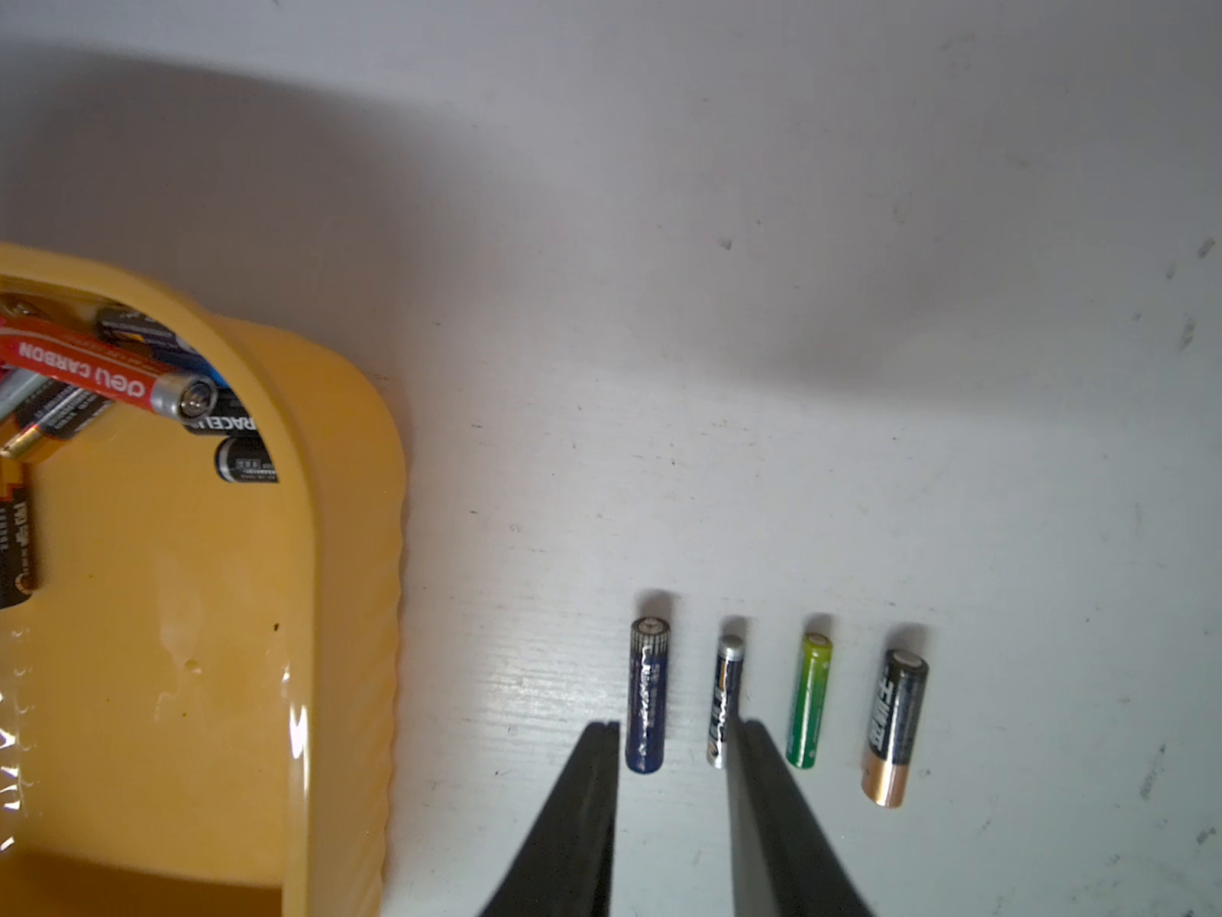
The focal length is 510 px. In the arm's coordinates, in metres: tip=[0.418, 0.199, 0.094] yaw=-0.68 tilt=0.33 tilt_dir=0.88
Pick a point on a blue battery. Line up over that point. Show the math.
Blue battery: at (648, 632)
Where the gripper would land: (667, 582)
Gap right in the image ≈ -0.006 m
Gap up in the image ≈ -0.012 m
Image right, in the arm's axes = (cos(yaw), sin(yaw)) = (cos(-0.68), sin(-0.68)) = (0.778, -0.629)
Image up, in the arm's axes = (-sin(yaw), cos(yaw)) = (0.629, 0.778)
Move = gap right * image right + gap up * image up = -0.006 * (0.778, -0.629) + (-0.012) * (0.629, 0.778) = (-0.012, -0.006) m
Target = tip + move = (0.418, 0.199) + (-0.012, -0.006) = (0.406, 0.193) m
Distance to move = sqrt((-0.012)^2 + (-0.006)^2) = 0.013 m
Lined up before moving (within 0.02 m)? 0.013 < 0.02, so yes
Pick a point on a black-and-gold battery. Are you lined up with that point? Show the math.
Black-and-gold battery: at (903, 676)
Where the gripper would land: (667, 582)
Gap right in the image ≈ 0.078 m
Gap up in the image ≈ -0.026 m
Image right, in the arm's axes = (cos(yaw), sin(yaw)) = (cos(-0.68), sin(-0.68)) = (0.778, -0.629)
Image up, in the arm's axes = (-sin(yaw), cos(yaw)) = (0.629, 0.778)
Move = gap right * image right + gap up * image up = 0.078 * (0.778, -0.629) + (-0.026) * (0.629, 0.778) = (0.044, -0.069) m
Target = tip + move = (0.418, 0.199) + (0.044, -0.069) = (0.462, 0.130) m
Distance to move = sqrt(0.044^2 + (-0.069)^2) = 0.082 m
Lined up (within 0.02 m)? 0.082 >= 0.02, so no
